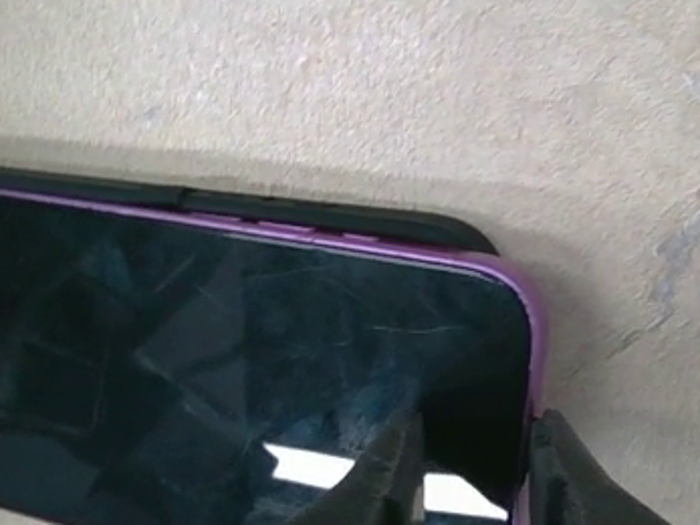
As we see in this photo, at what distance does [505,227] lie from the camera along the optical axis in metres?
0.157

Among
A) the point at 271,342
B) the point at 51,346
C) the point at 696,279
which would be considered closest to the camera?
the point at 696,279

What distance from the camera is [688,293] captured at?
148 millimetres

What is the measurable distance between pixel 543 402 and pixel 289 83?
75 millimetres

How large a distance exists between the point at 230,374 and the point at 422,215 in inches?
1.92

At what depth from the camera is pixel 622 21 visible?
0.460 feet

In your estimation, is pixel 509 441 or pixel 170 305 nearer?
pixel 509 441

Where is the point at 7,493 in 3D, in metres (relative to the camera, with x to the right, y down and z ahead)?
(-0.075, 0.052, 0.204)

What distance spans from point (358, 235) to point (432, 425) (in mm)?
37

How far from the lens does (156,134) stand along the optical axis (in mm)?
177

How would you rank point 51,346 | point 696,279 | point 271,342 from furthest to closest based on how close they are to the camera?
point 51,346 → point 271,342 → point 696,279

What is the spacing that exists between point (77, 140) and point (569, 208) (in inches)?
3.84

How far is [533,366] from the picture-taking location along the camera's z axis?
15.0cm

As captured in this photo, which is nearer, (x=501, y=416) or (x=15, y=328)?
(x=501, y=416)

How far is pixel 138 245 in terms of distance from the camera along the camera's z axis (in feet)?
0.574

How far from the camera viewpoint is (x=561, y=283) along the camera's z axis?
0.156m

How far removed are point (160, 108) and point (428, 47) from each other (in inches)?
2.13

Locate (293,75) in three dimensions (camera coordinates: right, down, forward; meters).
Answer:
(-0.009, -0.033, 0.164)

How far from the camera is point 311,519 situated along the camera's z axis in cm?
9.6

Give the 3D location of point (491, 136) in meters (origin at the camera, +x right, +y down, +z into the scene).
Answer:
(0.025, -0.022, 0.153)

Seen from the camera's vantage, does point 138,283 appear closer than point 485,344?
No

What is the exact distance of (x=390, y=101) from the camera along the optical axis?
15.8 centimetres

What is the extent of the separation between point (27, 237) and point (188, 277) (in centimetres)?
3.6
